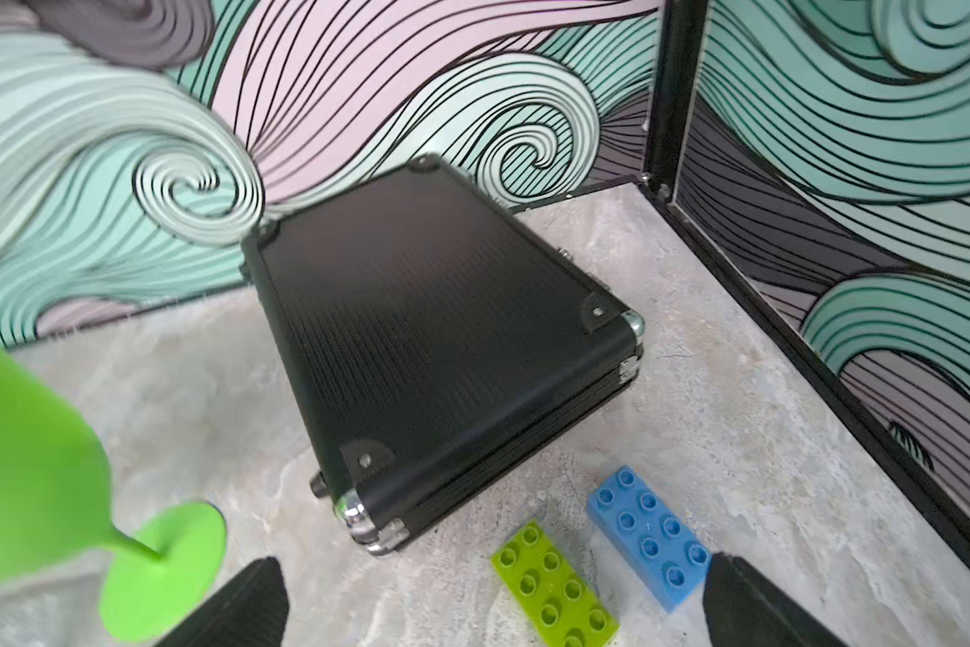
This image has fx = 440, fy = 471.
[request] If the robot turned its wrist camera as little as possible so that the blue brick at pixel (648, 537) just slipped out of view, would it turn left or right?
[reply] left
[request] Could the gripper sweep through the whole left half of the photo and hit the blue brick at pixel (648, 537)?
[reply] no
